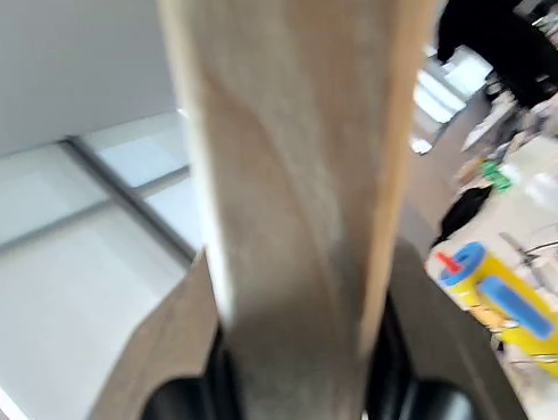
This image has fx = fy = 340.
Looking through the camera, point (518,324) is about 18 inches away.
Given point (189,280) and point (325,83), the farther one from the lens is point (189,280).
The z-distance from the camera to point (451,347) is 2 inches.
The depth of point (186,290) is 3 inches.
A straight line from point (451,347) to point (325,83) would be 2 inches long.
